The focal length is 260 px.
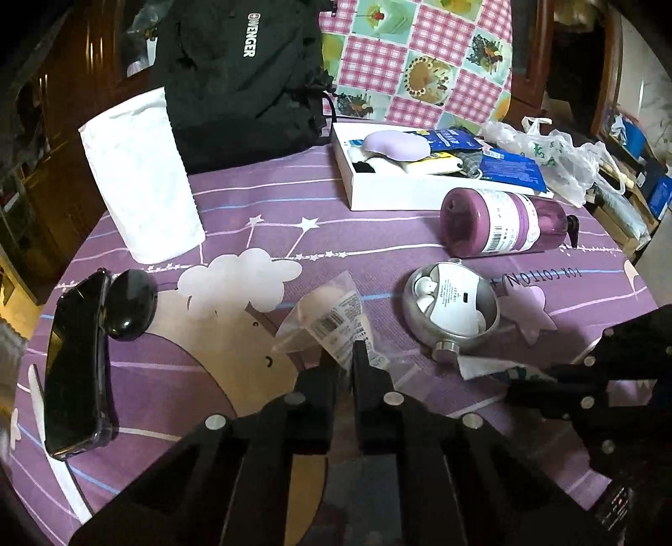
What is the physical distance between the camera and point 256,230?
20.9 cm

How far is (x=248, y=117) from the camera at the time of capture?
243mm

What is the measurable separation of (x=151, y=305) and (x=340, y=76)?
53.6 centimetres

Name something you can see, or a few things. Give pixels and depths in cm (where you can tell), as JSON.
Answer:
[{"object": "white box", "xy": [378, 198], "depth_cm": 22.3}, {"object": "purple cloth", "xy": [378, 235], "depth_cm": 20.8}, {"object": "purple bottle", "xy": [500, 223], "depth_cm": 15.9}, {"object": "clear sachet", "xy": [332, 319]}]

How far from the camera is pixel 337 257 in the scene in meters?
0.19

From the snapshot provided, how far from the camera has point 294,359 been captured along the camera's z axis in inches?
5.23

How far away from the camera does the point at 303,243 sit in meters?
0.20

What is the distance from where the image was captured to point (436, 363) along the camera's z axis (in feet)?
0.44

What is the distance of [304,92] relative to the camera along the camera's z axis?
0.970ft

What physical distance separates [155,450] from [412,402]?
13.4 centimetres

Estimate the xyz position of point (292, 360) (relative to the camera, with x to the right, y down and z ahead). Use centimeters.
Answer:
(-2.7, 4.2, 13.2)

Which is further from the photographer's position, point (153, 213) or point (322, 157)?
point (322, 157)

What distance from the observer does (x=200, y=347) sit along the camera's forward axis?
5.28 inches

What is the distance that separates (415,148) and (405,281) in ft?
0.47

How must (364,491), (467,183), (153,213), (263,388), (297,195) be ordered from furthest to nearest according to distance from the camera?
(297,195)
(467,183)
(153,213)
(263,388)
(364,491)

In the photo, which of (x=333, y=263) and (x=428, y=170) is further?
(x=428, y=170)

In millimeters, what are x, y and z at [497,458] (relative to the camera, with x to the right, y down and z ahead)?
(43, 49, 48)

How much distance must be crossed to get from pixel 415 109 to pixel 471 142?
1.045 ft
